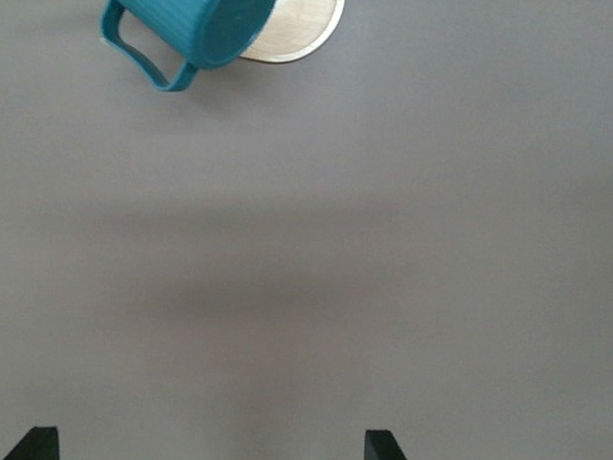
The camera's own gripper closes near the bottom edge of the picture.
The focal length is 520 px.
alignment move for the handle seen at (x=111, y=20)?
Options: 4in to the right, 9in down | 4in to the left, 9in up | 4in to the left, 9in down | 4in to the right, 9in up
4in to the left, 9in up
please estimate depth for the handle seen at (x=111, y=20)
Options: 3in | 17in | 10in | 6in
17in
